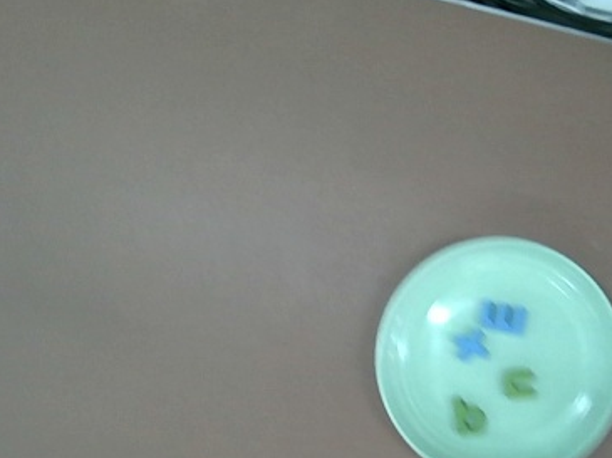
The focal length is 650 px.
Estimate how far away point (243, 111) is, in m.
0.58
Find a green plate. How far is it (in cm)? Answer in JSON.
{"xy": [500, 344], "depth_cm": 55.1}
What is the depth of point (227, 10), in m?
0.58
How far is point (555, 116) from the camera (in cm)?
55.0
